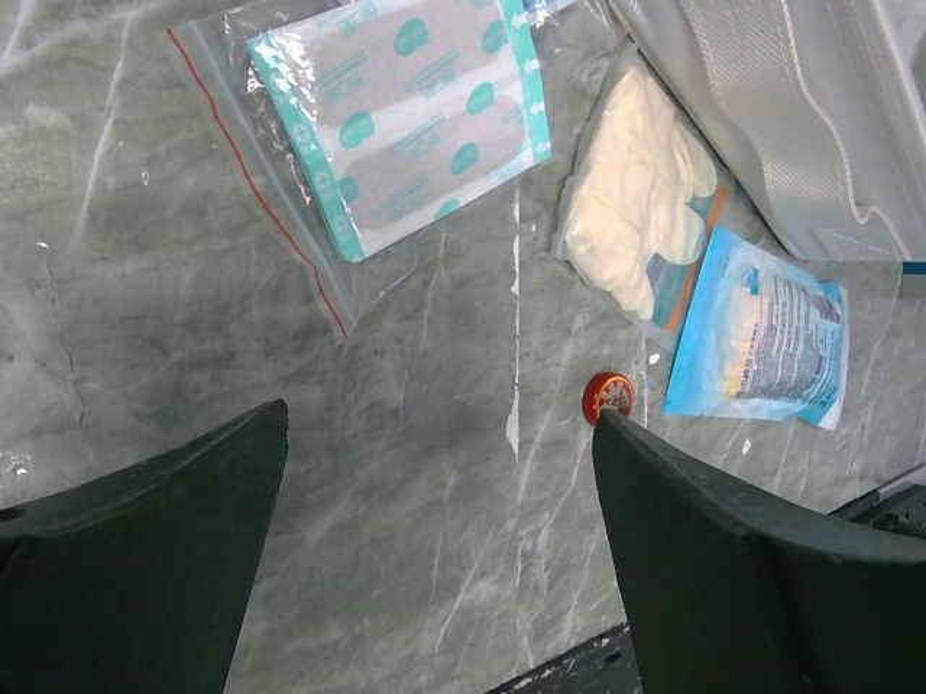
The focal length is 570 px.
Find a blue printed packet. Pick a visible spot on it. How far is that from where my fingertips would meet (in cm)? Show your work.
Where the fingertips would meet: at (438, 418), depth ≈ 14.9 cm
Blue printed packet: at (763, 346), depth ≈ 30.4 cm
Ahead = object depth − fingertip depth = 30.4 − 14.9 = 15.5 cm
Right of the fingertips ≈ 16.9 cm
Down from the fingertips ≈ -2.0 cm
Distance = √(ahead² + right² + down²) = √(15.5² + 16.9² + (-2.0)²) = 23.0 cm
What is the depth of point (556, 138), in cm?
21.9
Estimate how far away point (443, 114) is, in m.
0.176
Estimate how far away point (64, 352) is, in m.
0.143
